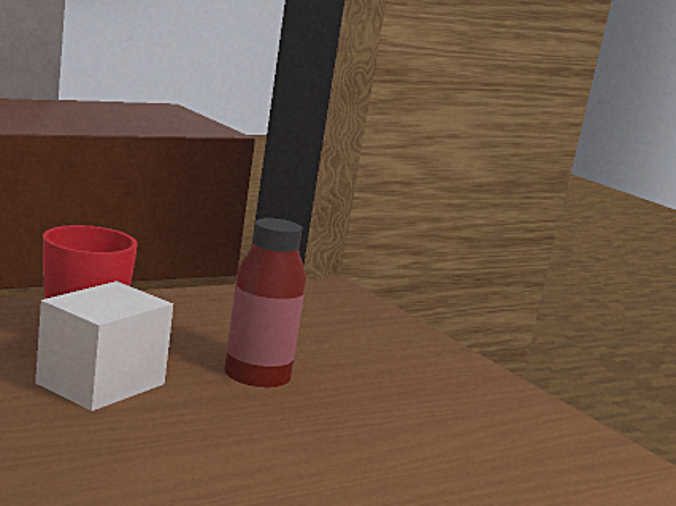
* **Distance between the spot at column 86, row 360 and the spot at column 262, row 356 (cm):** 12.2
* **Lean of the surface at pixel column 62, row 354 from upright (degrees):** 0
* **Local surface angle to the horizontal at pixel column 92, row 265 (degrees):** 87
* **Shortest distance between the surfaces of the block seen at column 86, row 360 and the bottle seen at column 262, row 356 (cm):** 4.7
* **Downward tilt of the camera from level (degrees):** 16
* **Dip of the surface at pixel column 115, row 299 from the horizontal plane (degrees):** 0
